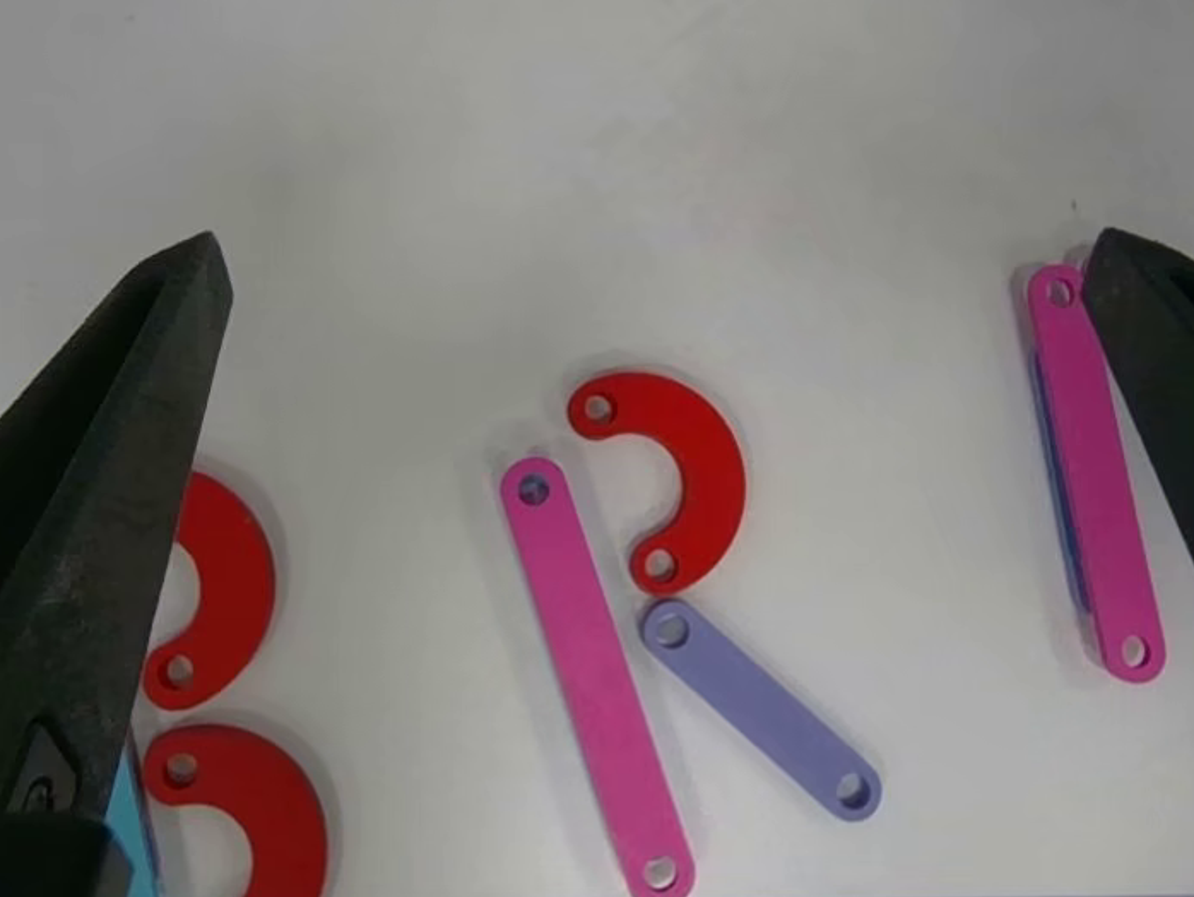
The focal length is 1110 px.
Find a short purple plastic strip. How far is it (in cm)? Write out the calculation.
Location: (685, 641)
Endpoints: (648, 608), (874, 810)
Span in pixels = √((874 - 648)² + (810 - 608)²) = 303 px
Actual span ≈ 9.0 cm
Distance from the camera = focal length · actual span / span in pixels = 1110 · 9.0 / 303 = 33.0 cm
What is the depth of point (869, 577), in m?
0.34
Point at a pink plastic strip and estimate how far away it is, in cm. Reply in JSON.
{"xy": [647, 832], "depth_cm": 31.2}
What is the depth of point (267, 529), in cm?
32.6
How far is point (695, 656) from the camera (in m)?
0.33
